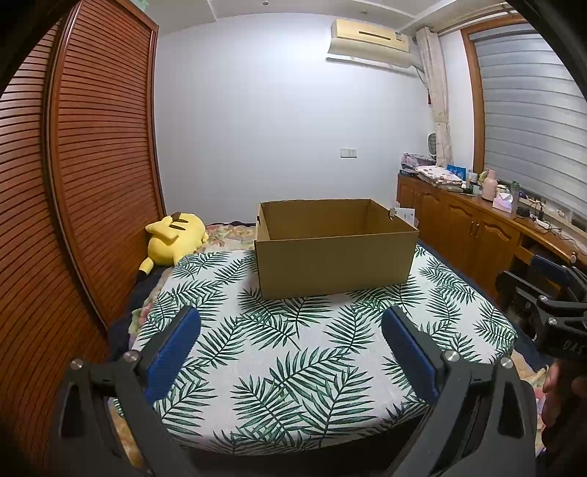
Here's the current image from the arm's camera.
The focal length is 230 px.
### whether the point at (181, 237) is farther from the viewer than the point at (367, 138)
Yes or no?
No.

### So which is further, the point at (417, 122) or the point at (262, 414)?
The point at (417, 122).

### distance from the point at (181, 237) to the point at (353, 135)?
1.8 m.

